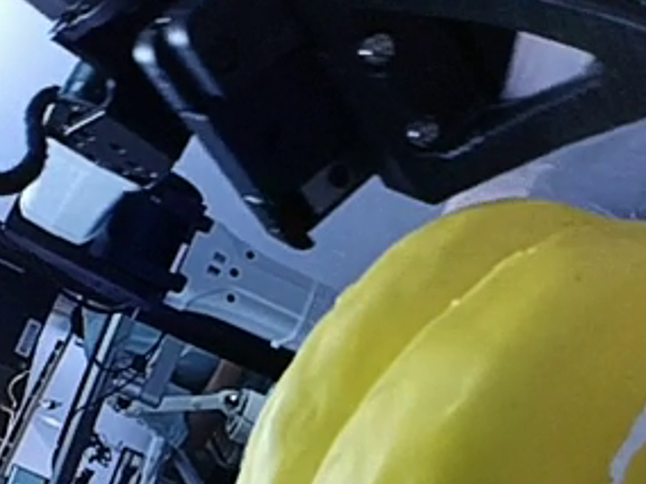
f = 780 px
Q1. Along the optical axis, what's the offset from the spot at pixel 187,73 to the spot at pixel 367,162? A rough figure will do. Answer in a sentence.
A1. The depth gap between the spot at pixel 187,73 and the farther spot at pixel 367,162 is 26 mm.

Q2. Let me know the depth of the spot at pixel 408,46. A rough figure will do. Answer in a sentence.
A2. The spot at pixel 408,46 appears at a camera distance of 152 mm.

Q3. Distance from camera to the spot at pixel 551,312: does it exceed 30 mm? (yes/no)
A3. Yes

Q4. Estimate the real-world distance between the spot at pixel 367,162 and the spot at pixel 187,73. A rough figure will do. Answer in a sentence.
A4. Measured in 3D, the distance from the spot at pixel 367,162 to the spot at pixel 187,73 is 49 mm.

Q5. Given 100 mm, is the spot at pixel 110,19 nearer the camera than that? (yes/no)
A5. No

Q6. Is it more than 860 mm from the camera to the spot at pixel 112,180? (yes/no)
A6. No

